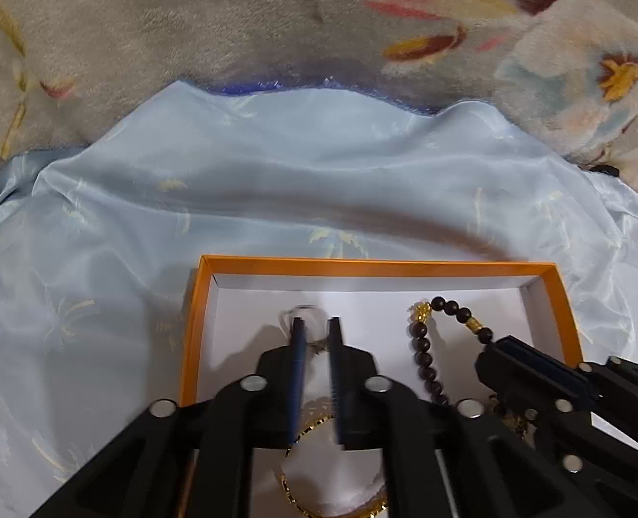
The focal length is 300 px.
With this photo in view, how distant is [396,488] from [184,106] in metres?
0.195

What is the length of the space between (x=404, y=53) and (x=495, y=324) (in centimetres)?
17.9

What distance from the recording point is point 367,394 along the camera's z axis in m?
0.076

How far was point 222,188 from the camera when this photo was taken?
145 millimetres

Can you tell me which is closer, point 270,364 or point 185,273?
point 270,364

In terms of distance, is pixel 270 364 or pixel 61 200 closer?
pixel 270 364

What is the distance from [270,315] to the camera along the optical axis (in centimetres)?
14.6

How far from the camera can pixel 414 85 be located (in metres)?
0.177

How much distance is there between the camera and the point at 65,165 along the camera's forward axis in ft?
0.482

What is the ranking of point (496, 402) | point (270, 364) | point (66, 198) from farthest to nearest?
point (66, 198), point (496, 402), point (270, 364)

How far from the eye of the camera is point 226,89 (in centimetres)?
16.9

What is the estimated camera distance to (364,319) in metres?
0.150

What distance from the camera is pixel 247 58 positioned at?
0.156 m

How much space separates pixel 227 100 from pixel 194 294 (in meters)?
0.120

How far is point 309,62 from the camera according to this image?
16.2 cm

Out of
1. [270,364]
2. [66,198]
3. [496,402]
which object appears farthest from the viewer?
[66,198]

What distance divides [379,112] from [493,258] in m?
0.112

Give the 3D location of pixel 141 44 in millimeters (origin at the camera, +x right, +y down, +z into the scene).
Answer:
(-111, -132, 126)

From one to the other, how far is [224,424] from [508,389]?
106 millimetres

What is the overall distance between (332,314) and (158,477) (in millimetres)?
114

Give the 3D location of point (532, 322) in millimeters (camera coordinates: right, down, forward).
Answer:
(140, 43, 157)

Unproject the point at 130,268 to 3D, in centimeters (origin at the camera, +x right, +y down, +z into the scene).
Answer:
(-10.4, 0.6, 14.2)
